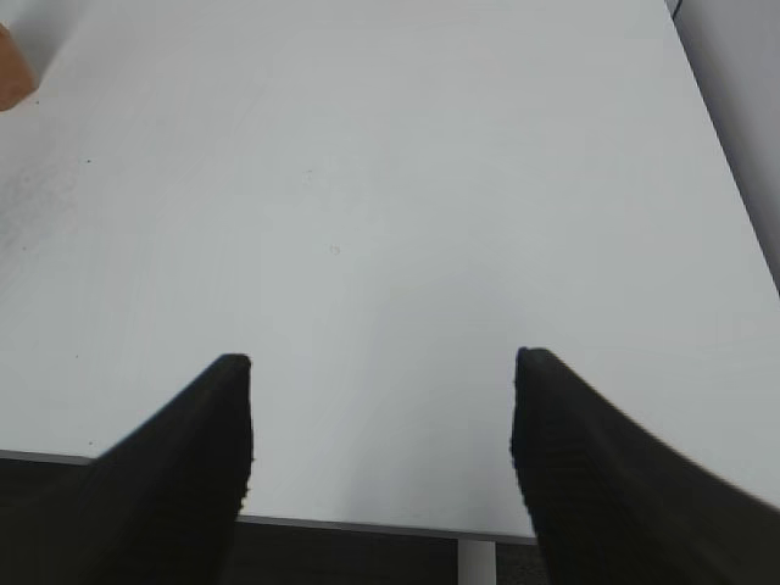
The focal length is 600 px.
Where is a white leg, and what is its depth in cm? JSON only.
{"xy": [475, 555], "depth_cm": 33.8}
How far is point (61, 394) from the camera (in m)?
0.355
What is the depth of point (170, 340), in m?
0.380
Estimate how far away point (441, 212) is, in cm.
45.2
